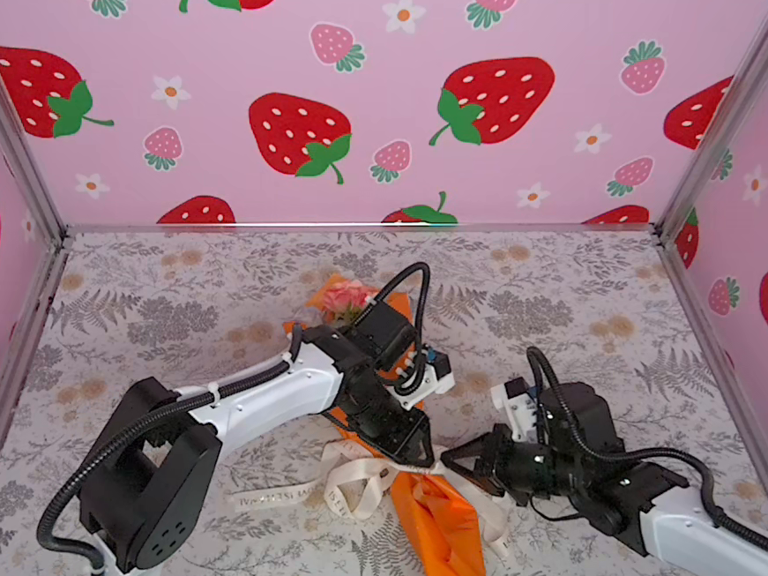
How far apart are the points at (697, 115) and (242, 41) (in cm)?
76.9
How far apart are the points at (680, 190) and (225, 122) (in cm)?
85.1
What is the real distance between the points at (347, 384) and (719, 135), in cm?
84.8
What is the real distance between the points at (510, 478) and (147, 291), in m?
0.70
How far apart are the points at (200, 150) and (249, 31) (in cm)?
25.7
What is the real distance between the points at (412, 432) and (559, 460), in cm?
16.5
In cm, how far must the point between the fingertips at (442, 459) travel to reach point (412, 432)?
9.7
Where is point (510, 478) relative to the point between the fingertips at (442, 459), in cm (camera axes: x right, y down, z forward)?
6.3, -0.1, -8.8
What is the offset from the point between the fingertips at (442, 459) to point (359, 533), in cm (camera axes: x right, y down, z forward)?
-10.5, 11.2, 4.2
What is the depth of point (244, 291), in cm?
114.9
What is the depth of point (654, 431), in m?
0.97
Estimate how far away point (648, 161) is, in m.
1.17
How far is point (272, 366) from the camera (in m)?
0.60
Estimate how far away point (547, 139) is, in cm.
113.1
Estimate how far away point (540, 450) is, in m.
0.74
